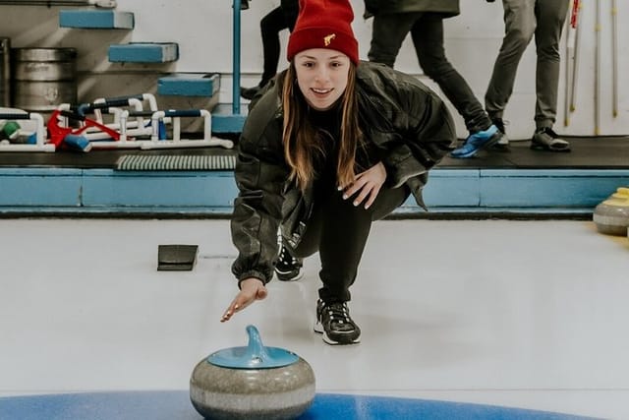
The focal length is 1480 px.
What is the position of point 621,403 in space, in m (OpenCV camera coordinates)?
(0.71, 0.45, 3.43)

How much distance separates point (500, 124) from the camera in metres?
7.96

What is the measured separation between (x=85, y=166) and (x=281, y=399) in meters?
4.08

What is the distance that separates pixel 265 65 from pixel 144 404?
5.21 metres

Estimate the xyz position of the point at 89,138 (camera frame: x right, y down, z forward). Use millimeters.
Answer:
(-1215, -388, 7987)

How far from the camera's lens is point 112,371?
3747 mm

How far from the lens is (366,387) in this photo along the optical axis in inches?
141

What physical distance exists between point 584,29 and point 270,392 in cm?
649

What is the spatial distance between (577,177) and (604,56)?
2.43 m

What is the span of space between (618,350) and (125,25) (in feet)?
17.5

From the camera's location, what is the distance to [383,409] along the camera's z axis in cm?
329

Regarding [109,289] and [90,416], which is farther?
[109,289]

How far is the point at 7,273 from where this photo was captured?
523 centimetres

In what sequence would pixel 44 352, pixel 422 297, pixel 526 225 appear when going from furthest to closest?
pixel 526 225 → pixel 422 297 → pixel 44 352

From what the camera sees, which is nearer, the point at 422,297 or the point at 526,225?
the point at 422,297

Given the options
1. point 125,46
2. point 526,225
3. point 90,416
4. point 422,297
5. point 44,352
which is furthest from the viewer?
point 125,46

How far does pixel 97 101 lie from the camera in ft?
26.3

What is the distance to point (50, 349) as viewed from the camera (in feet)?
13.1

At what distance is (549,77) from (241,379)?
5.10m

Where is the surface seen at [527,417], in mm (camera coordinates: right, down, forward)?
(466, 454, 3231)

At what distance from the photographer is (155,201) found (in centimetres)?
696

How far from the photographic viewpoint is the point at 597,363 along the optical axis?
3865 mm

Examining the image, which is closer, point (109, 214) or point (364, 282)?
point (364, 282)
